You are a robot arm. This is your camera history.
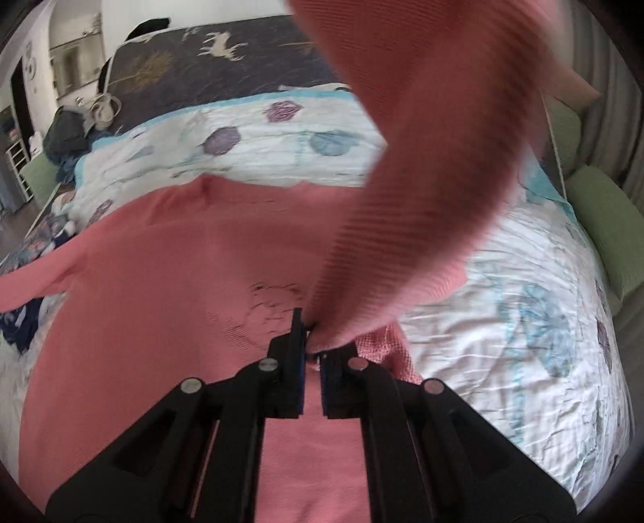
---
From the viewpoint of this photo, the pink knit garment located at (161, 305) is 0.162 m away.
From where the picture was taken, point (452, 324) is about 0.159 m away.
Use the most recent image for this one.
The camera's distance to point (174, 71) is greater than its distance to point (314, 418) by 0.557 m.
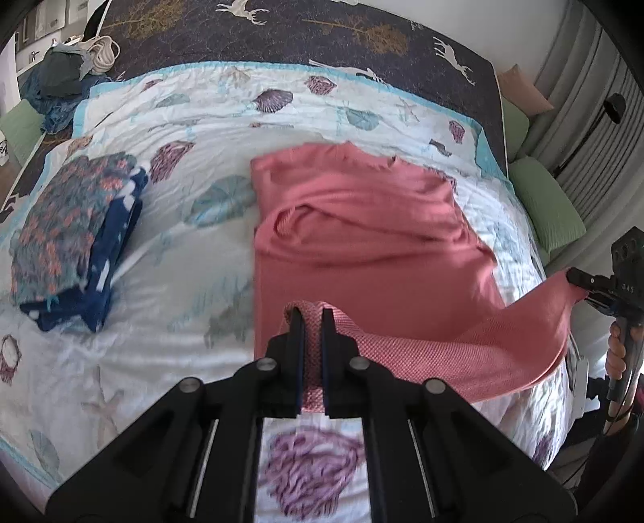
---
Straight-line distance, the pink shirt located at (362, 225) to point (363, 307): 0.107 m.
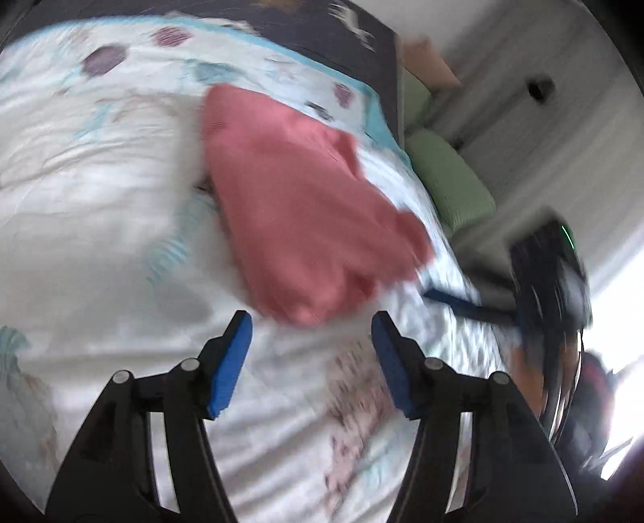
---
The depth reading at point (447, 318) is 0.234 m.
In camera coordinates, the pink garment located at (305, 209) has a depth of 0.167 m.
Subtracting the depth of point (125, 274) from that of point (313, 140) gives 0.150 m.
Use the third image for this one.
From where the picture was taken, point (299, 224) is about 0.159 m away.
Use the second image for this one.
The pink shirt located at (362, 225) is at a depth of 0.299 m.
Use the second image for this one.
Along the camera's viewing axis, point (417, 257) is 0.292 m out.
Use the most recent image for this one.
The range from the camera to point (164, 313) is 0.107 m.
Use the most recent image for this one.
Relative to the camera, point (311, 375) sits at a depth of 0.130 m.
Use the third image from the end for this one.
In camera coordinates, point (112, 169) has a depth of 0.501 m.
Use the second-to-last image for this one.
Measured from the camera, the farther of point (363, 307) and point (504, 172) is point (504, 172).
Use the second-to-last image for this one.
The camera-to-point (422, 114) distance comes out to 0.705 m.
